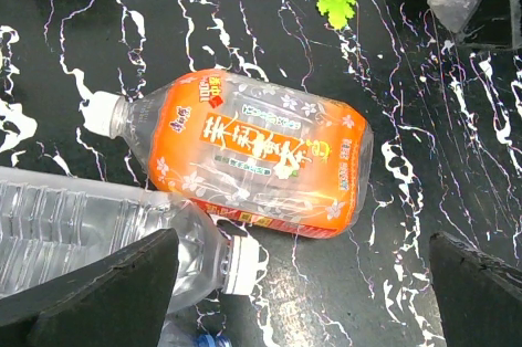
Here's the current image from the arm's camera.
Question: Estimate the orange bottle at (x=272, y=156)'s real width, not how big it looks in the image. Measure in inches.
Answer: To fit around the orange bottle at (x=272, y=156), the fingers should spread 3.9 inches.

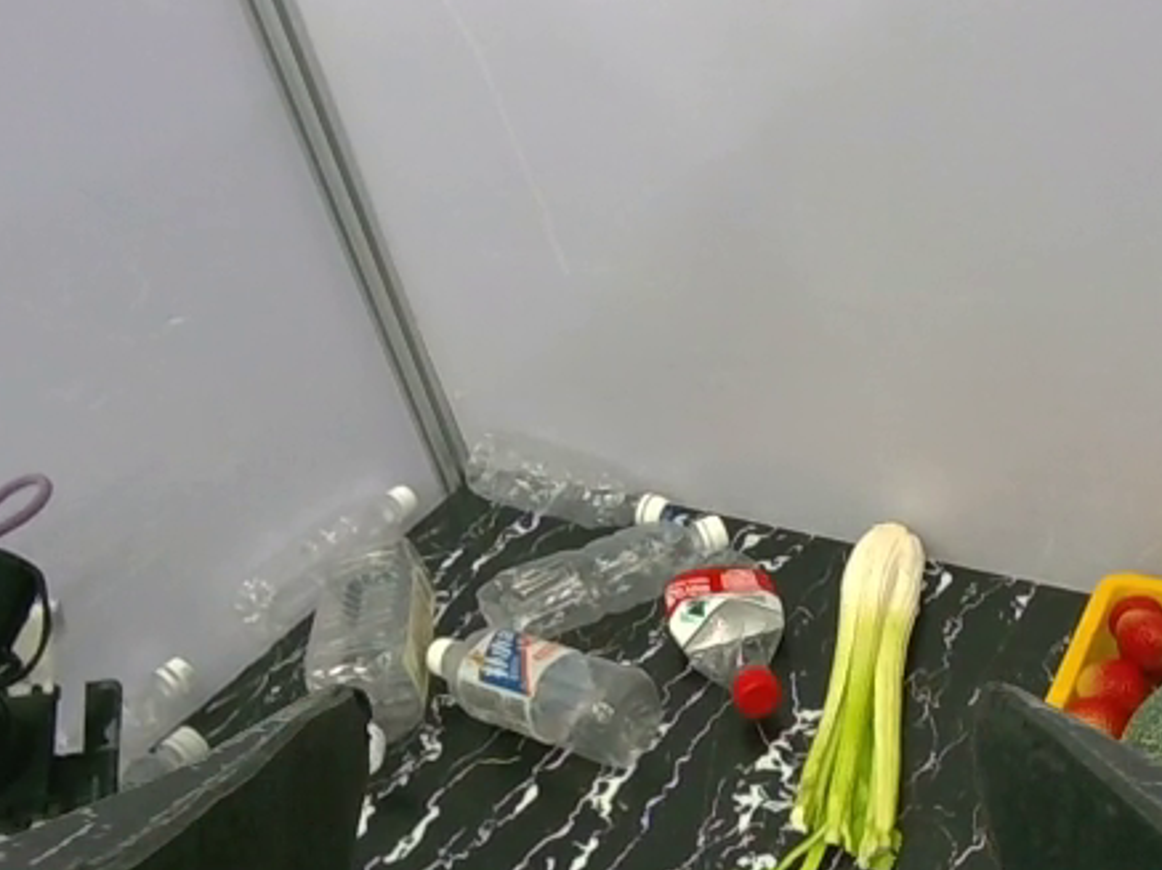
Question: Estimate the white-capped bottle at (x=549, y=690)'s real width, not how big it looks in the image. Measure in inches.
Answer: To fit around the white-capped bottle at (x=549, y=690), the fingers should spread 2.7 inches.

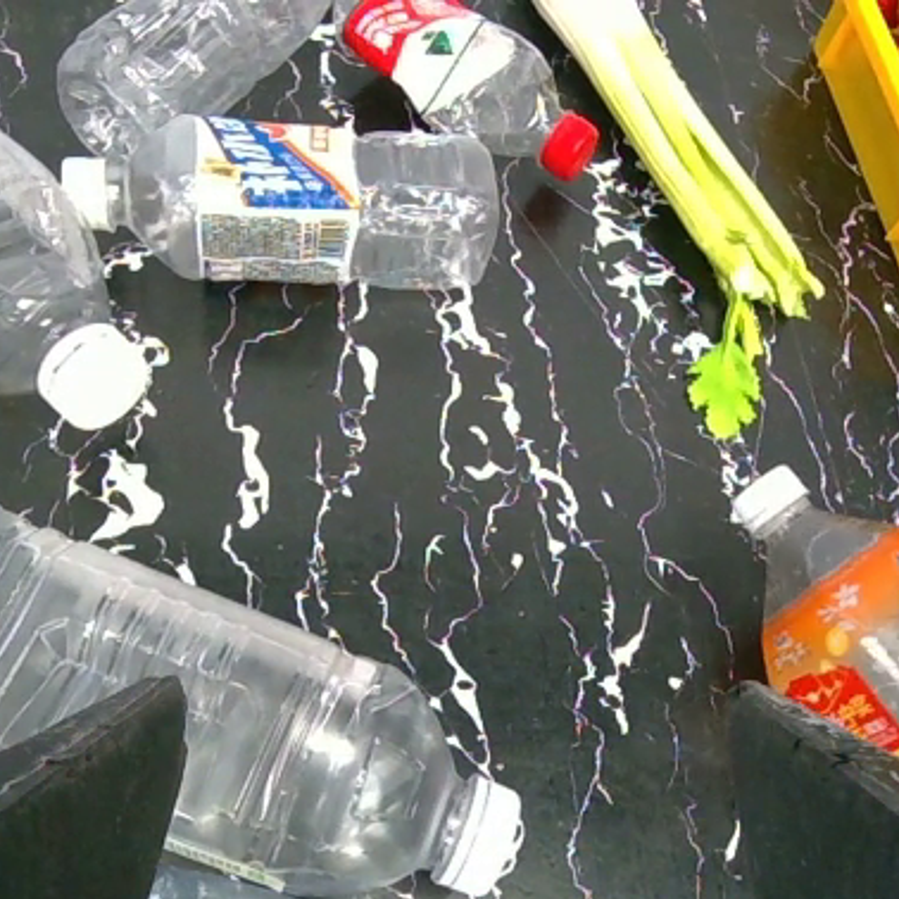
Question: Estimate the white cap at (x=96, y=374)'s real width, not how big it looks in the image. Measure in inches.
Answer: To fit around the white cap at (x=96, y=374), the fingers should spread 1.5 inches.

